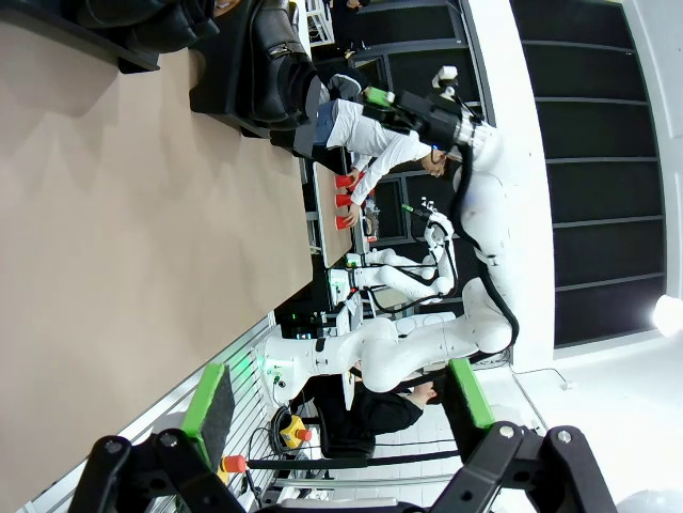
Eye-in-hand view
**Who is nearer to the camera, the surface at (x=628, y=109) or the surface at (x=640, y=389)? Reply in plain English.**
The surface at (x=640, y=389) is the nearer one.

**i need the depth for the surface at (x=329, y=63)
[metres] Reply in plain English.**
Its depth is about 4.26 m.

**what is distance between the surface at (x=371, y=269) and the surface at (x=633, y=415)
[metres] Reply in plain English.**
That's roughly 2.88 m.

